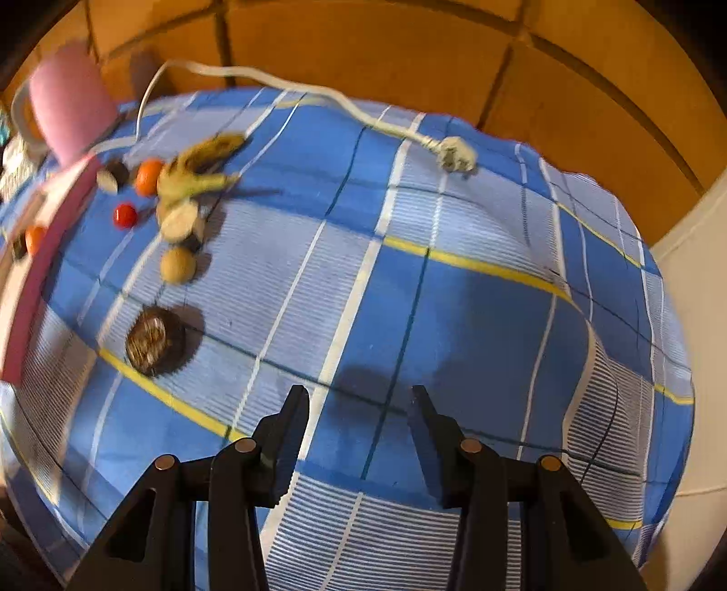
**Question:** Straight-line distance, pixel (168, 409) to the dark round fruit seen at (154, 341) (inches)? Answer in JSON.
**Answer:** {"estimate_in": 1.7}

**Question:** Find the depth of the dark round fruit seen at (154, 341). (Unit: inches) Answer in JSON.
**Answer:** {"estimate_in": 5.2}

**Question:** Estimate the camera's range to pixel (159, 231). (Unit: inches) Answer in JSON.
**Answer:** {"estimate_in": 7.3}

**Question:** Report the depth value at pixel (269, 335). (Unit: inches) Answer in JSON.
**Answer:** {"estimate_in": 6.4}

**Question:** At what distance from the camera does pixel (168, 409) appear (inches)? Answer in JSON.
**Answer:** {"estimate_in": 5.4}

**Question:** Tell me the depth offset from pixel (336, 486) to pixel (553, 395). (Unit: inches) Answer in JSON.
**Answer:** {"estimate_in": 1.0}

